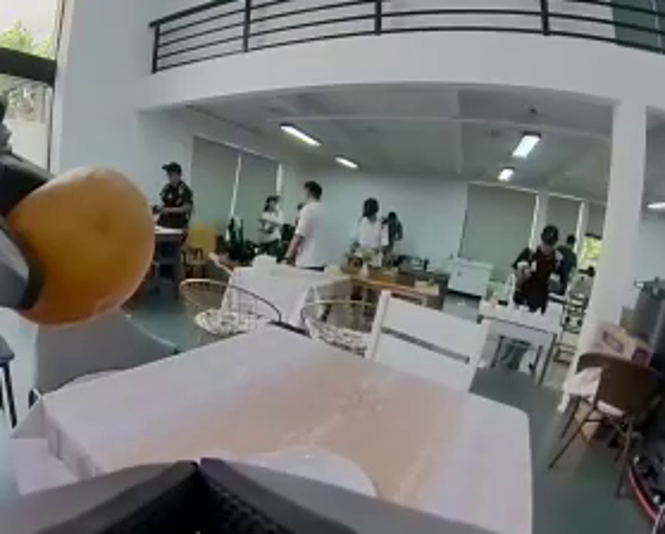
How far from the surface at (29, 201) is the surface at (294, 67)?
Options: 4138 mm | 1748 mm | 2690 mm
4138 mm
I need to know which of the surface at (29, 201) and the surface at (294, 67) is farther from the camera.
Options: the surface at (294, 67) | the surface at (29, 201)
the surface at (294, 67)
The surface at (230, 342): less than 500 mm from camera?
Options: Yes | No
No
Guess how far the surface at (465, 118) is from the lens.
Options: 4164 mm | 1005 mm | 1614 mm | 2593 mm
4164 mm
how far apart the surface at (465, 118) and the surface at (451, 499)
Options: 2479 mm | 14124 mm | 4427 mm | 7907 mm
4427 mm
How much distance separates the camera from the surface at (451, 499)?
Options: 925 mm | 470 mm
470 mm
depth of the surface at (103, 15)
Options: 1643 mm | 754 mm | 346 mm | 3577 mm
3577 mm
